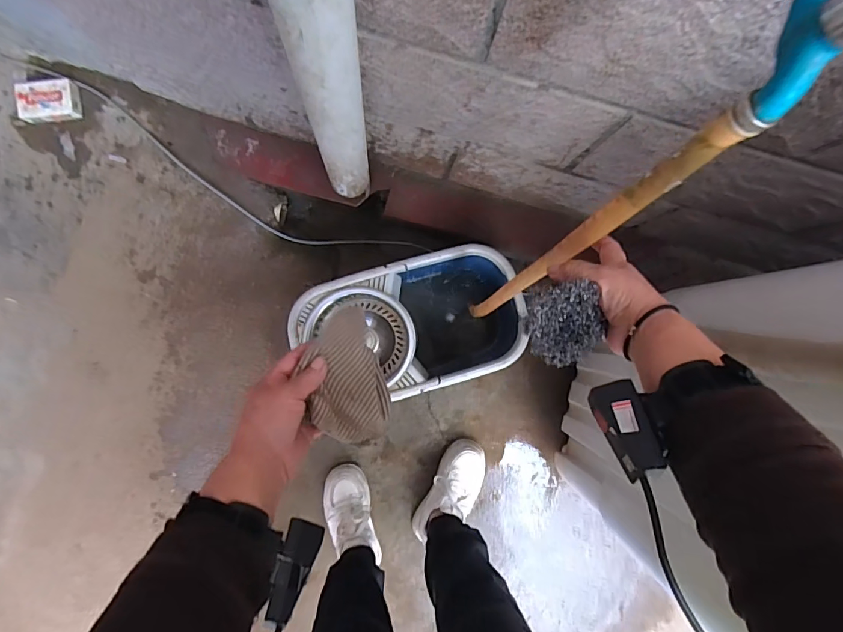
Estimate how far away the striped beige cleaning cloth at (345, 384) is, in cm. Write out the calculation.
Opposite edges: (334, 311), (375, 439)
Physical size: about 12.9 cm
Size in pixels = sqrt((375 - 334)^2 + (439 - 311)^2) = 134 px
Focal length: about 440 px
Distance = focal length * physical size / size in pixels = 440 * 12.9 / 134 = 42.4 cm
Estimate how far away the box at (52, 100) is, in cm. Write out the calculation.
Opposite edges: (15, 99), (80, 99)
Physical size: about 12.5 cm
Size in pixels = 80 - 15 = 65 px
Distance = focal length * physical size / size in pixels = 440 * 12.5 / 65 = 84.6 cm
